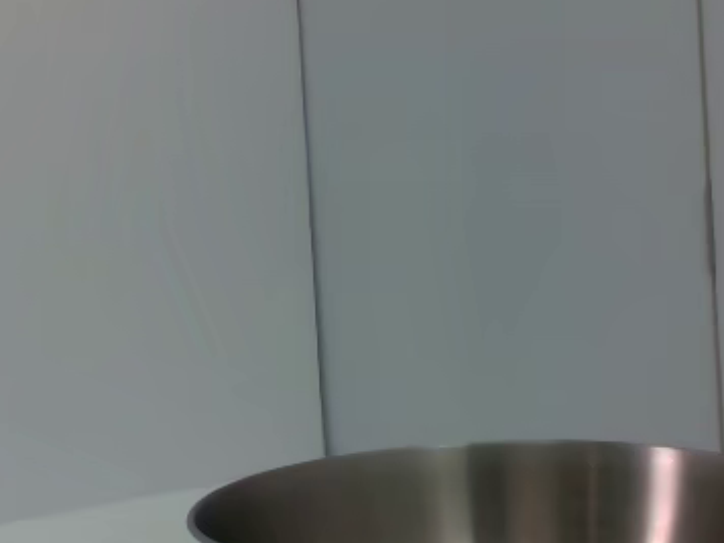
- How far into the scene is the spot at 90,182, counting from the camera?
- Estimated at 91.7 centimetres.
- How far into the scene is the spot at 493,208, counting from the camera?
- Estimated at 86.5 centimetres.
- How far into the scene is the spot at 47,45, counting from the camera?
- Estimated at 89.7 centimetres.
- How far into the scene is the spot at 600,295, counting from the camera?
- Estimated at 79.1 centimetres.
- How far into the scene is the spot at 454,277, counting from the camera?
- Estimated at 90.3 centimetres.
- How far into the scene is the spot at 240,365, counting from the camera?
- Estimated at 99.5 centimetres.
